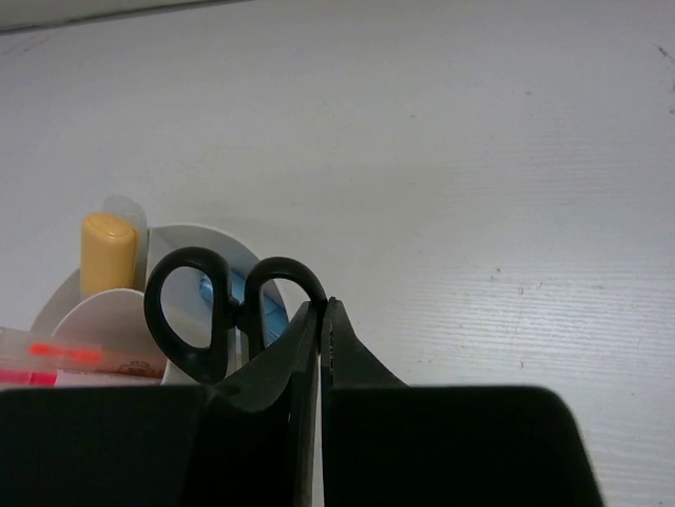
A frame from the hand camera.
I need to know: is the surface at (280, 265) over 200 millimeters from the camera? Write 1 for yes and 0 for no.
0
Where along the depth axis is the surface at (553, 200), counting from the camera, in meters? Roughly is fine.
Approx. 0.27 meters
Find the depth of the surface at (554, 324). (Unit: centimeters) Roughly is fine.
Approx. 24 centimeters
